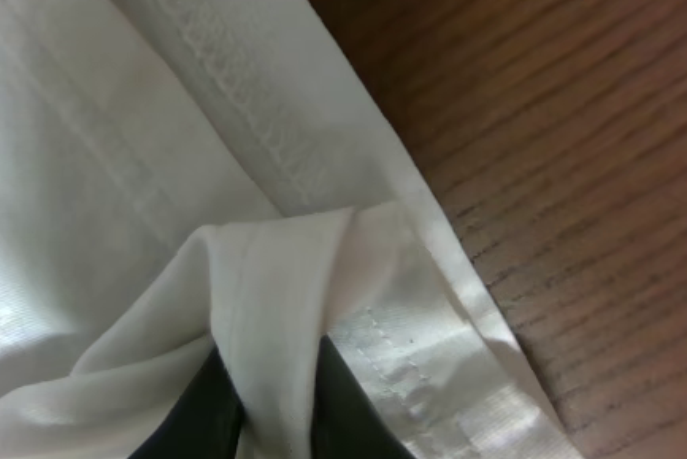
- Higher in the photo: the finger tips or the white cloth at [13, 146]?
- the white cloth at [13, 146]
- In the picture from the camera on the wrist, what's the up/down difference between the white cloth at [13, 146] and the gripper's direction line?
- up: 4.2 cm
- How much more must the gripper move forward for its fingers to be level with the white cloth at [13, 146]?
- approximately 0.7 cm
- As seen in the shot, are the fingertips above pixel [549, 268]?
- no
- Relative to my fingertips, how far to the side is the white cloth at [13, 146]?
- left: 4.3 cm
